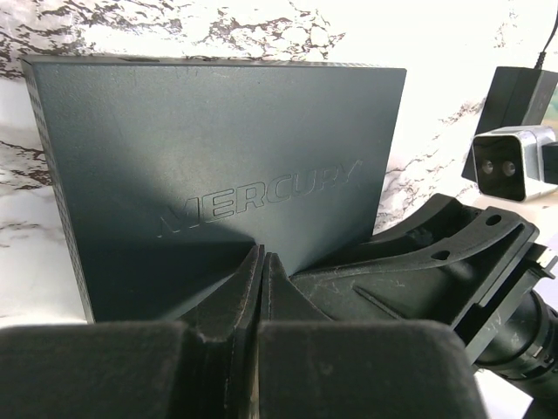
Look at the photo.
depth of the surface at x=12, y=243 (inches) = 4.4
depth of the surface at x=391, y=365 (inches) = 1.2
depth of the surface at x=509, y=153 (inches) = 8.0
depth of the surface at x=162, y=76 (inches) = 3.8
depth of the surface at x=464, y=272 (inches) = 6.6
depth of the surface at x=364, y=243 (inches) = 8.2
